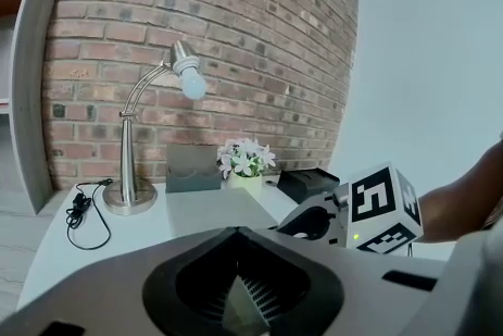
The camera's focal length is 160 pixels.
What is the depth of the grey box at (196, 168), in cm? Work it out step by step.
True size ≈ 15.5 cm
Edges: (167, 168), (217, 168)
Size in the image = 217 − 167 = 50 px
Distance from the camera = focal length × true size / size in the image = 160 × 15.5 / 50 = 49.6 cm
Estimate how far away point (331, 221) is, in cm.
19.4
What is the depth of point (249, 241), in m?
0.087
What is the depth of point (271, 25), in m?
0.535
